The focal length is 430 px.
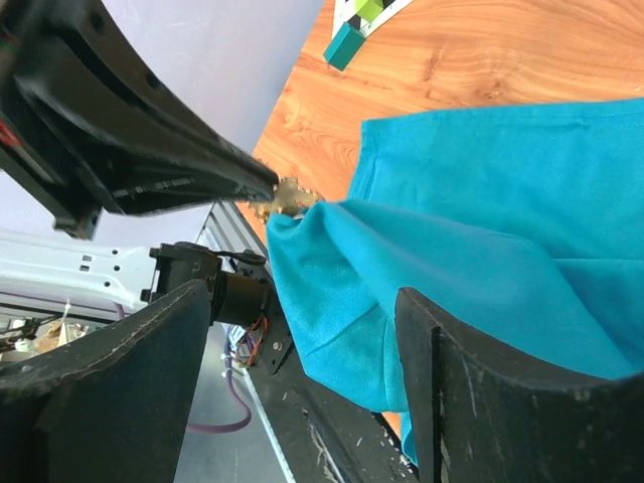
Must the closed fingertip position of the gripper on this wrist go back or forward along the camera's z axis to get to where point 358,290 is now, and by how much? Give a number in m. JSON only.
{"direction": "forward", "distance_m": 0.100}

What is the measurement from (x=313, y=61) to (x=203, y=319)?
57.9 cm

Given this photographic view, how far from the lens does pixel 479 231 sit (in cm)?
25.8

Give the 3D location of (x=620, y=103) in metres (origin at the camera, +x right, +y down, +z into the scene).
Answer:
(0.188, -0.087, 0.271)

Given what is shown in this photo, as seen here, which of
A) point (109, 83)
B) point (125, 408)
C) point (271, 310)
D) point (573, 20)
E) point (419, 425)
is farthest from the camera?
point (271, 310)

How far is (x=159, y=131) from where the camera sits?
18.4cm

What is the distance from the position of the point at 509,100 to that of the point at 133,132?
29.2cm

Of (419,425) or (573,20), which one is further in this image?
(573,20)

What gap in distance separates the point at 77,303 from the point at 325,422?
57.0 centimetres

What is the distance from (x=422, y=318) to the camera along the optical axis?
109 mm

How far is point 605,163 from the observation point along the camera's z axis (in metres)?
0.27

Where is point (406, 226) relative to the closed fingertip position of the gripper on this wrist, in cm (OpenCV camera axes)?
(5.4, -2.5, 9.2)

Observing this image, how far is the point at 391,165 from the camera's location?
0.43 meters

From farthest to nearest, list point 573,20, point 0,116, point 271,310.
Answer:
point 271,310
point 573,20
point 0,116

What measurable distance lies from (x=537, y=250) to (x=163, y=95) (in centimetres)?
22.0

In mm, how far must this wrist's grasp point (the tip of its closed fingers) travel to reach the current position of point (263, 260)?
443

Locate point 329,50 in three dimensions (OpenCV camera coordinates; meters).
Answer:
(0.010, -0.246, 0.555)

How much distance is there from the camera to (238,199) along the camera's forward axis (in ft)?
0.77

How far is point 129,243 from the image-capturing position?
763 mm

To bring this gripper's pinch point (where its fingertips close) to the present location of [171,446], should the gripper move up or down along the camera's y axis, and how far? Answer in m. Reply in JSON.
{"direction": "down", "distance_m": 0.036}

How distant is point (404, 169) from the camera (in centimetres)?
41.6

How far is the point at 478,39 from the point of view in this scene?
388mm

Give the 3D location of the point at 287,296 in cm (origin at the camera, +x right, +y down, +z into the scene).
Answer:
(-2.1, 3.3, 26.0)

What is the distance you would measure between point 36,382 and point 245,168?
0.16m

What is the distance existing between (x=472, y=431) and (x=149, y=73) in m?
0.18

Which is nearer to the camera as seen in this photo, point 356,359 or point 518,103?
point 356,359
